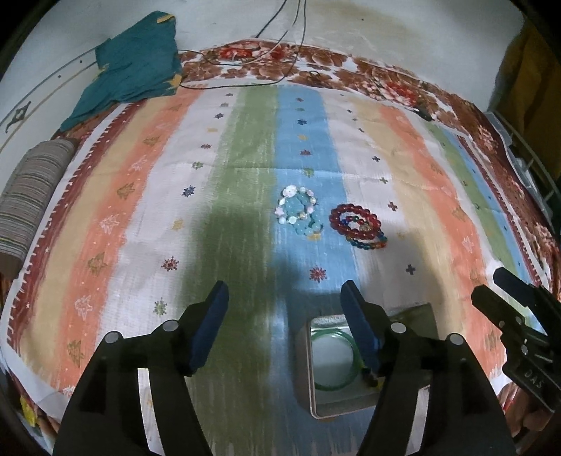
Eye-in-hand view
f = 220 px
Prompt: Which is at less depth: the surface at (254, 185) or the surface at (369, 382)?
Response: surface at (369, 382)

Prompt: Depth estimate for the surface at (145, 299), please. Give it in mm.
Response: 213

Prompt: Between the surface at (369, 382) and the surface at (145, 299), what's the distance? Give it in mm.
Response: 284

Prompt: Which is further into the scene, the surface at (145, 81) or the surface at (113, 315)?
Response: surface at (145, 81)

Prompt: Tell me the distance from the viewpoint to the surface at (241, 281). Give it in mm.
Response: 244

